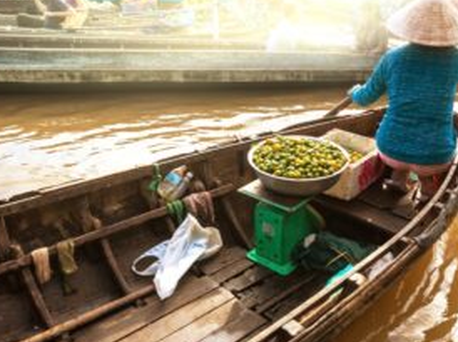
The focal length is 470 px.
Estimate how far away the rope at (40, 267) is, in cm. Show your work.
Opposite edges: (38, 248), (46, 282)
Actual size ≈ 30.2 cm
Size in the image = √((46 - 38)² + (282 - 248)²) = 35 px
Depth = focal length · actual size / size in the image = 470 · 30.2 / 35 = 405.5 cm
